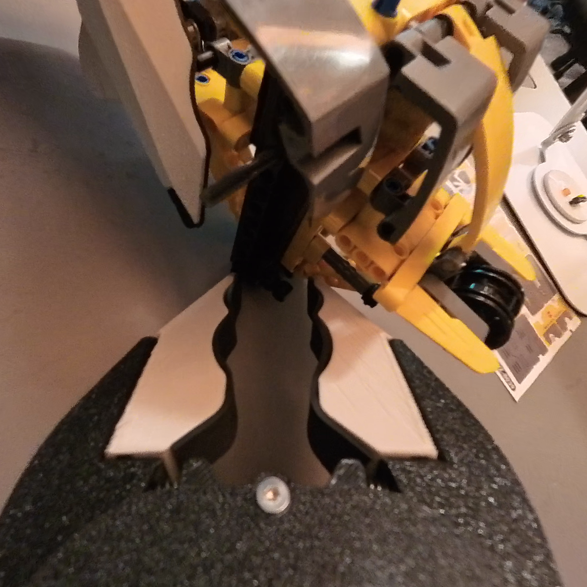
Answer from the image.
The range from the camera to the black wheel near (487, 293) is 110 mm.
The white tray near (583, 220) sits 316 mm from the camera.
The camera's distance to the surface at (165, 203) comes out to 164 mm.
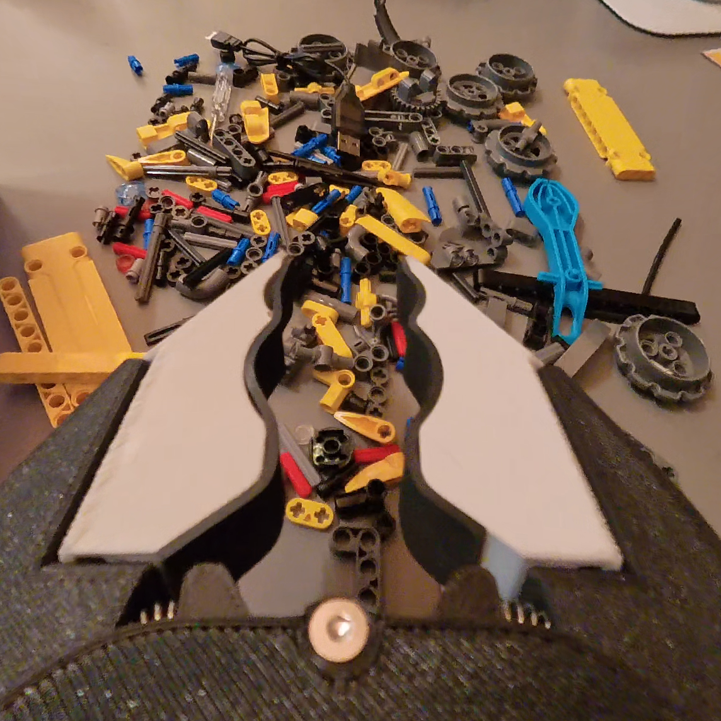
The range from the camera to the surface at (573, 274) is 219 mm.
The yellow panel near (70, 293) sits 191 mm from the camera.
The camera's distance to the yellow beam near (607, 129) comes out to 292 mm.
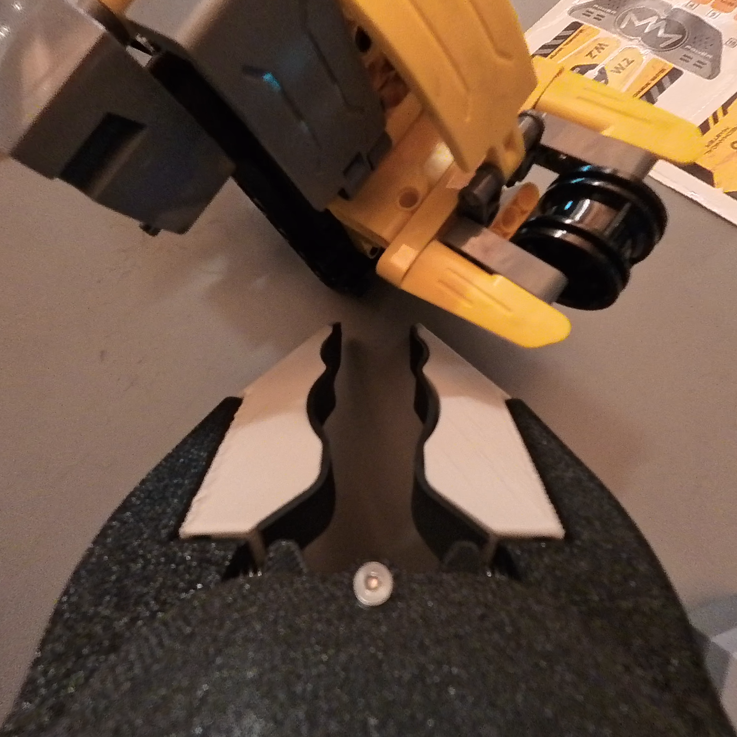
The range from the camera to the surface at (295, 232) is 122 mm.
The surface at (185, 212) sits 70 mm from the camera.
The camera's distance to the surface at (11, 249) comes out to 234 mm.
